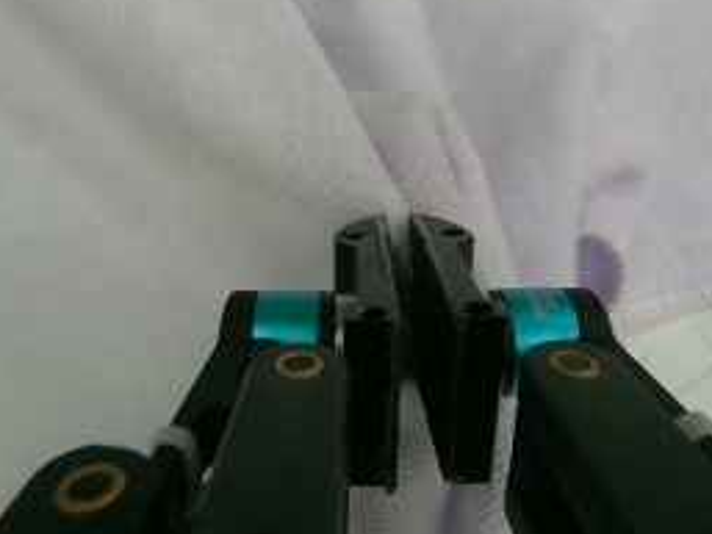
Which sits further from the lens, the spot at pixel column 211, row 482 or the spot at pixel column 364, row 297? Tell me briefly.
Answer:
The spot at pixel column 364, row 297 is deeper.
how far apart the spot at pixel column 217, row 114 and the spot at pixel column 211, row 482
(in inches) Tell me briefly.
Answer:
It's about 4.0 inches.
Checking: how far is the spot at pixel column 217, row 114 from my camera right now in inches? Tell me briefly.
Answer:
Roughly 5.4 inches.
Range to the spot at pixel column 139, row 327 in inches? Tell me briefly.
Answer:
Depth: 5.5 inches.
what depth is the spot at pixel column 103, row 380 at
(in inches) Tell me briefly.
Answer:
I'd estimate 5.3 inches.
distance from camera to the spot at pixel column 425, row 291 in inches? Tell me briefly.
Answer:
Its depth is about 3.8 inches.
